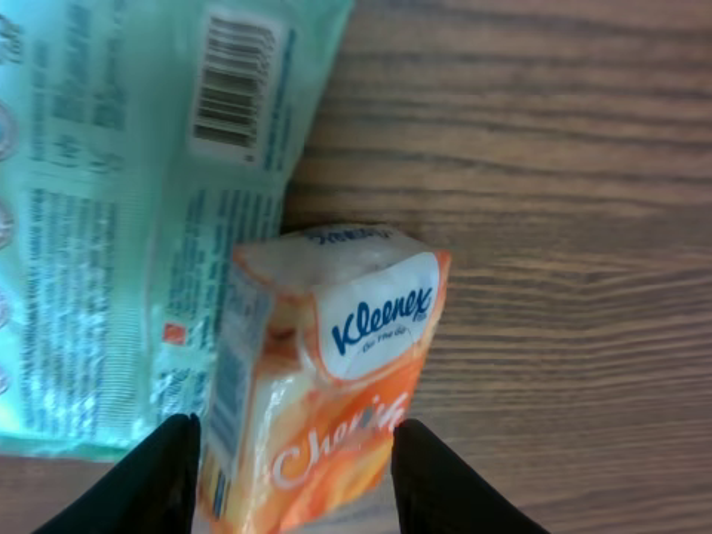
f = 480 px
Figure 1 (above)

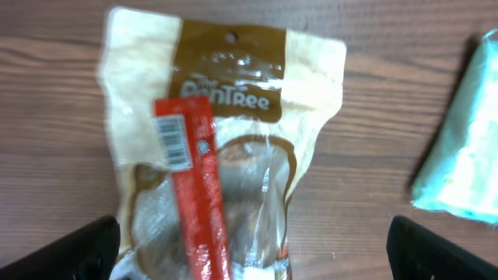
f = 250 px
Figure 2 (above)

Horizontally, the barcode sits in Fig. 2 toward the left.
